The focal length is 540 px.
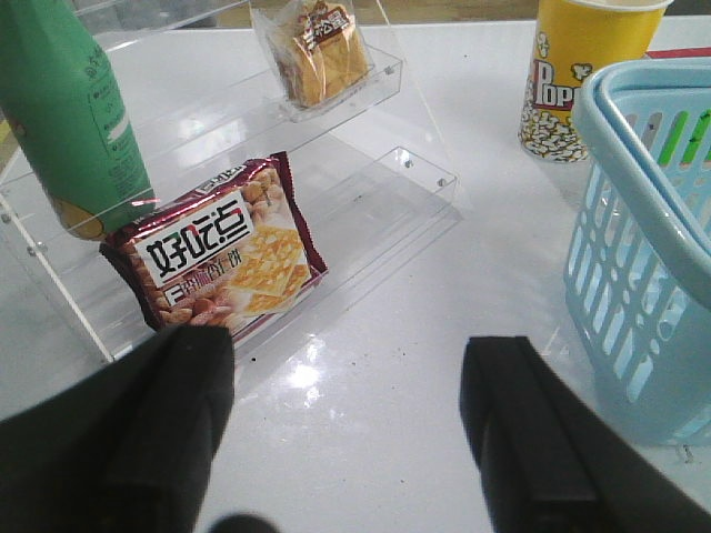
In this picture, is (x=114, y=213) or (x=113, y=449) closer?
(x=113, y=449)

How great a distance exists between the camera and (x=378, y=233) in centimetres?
53.2

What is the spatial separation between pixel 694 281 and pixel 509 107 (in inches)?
18.75

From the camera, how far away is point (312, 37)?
0.46m

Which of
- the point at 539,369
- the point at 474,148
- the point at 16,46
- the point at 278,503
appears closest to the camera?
the point at 539,369

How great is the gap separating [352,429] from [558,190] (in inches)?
13.38

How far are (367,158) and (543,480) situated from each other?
0.56 metres

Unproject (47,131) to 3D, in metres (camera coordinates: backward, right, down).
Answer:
(-0.319, -0.179, -0.064)

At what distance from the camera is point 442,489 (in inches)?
14.18

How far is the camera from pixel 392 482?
14.31 inches

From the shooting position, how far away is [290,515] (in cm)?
34.9

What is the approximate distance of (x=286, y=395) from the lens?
1.340 feet

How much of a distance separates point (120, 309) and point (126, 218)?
0.417 ft

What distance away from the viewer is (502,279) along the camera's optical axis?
48.9 centimetres

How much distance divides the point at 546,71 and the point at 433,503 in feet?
1.36

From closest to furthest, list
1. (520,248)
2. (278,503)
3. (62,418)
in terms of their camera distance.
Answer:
1. (62,418)
2. (278,503)
3. (520,248)

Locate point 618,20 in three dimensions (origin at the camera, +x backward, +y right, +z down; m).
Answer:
(-0.477, 0.227, -0.192)

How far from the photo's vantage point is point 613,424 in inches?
15.41

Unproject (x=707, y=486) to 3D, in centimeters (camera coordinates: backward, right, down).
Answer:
(-35.9, 23.0, 16.1)

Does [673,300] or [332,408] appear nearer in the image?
[673,300]

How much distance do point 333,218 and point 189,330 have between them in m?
0.44

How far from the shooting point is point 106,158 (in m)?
0.34
